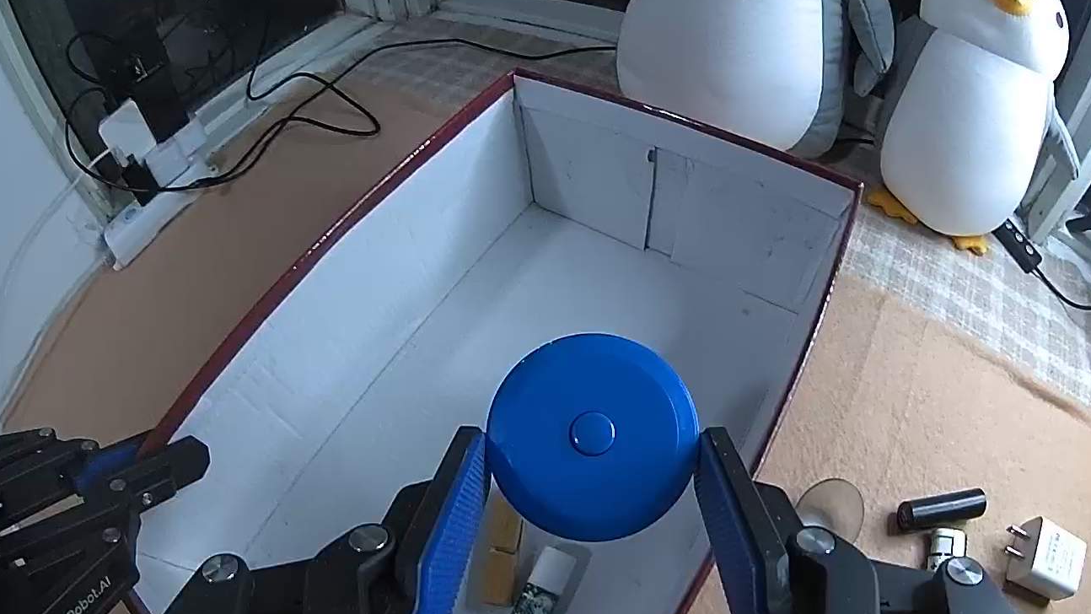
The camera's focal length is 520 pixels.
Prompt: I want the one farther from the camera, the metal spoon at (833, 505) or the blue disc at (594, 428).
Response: metal spoon

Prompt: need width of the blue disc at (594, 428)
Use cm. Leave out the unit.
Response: 4.8

